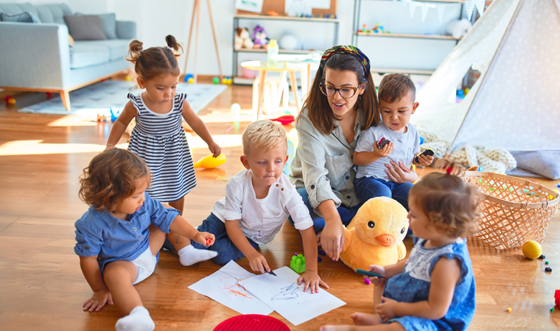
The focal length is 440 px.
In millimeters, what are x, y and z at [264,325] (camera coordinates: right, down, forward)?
(-35, 373, 1026)

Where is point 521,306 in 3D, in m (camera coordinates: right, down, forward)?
(0.63, 0.37, 1.16)

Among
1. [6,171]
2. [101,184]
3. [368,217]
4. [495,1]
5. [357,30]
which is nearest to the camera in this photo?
[101,184]

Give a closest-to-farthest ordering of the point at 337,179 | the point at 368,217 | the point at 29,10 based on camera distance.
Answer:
the point at 368,217, the point at 337,179, the point at 29,10

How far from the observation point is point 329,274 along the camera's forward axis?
1282mm

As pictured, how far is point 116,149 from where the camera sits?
1.06m

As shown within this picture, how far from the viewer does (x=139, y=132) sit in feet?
4.73

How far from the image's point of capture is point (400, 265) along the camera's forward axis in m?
1.04

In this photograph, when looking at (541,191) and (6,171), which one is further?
(6,171)

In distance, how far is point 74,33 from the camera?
4145 mm

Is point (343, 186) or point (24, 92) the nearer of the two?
point (343, 186)

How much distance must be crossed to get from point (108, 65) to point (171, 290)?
3.37m

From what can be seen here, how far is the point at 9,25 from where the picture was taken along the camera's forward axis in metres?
3.09

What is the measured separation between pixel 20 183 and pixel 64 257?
753 mm

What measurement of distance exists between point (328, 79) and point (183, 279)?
73 cm

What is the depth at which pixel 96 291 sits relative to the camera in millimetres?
1105

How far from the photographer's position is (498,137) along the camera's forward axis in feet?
7.77

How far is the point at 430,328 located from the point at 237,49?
4215 mm

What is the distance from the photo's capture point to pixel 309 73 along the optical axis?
3.21 m

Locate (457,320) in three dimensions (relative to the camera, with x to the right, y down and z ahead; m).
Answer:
(0.36, 0.32, 0.90)

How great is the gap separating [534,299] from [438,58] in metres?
4.12

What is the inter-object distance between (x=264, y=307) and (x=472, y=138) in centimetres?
176
